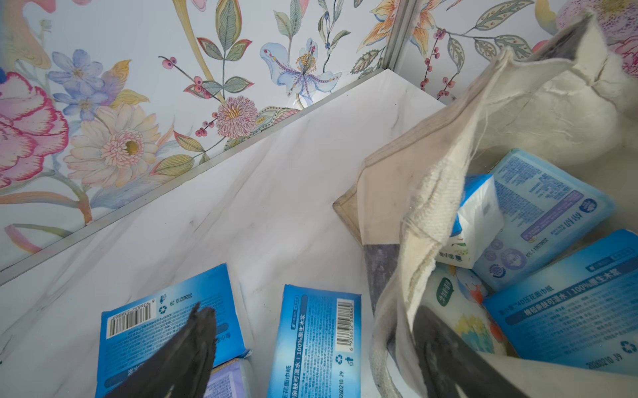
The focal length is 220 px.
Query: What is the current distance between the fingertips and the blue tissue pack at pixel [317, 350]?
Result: Approx. 0.161 metres
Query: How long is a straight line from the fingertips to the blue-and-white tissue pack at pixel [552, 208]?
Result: Approx. 0.272 metres
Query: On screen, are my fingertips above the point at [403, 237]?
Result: No
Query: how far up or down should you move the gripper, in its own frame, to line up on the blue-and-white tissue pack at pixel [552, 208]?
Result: Down: 0.025 metres
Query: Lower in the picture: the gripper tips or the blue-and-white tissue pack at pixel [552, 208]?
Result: The gripper tips
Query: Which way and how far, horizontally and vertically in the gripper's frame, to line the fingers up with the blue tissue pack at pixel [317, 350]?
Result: Right: 0.002 metres, down: 0.144 metres
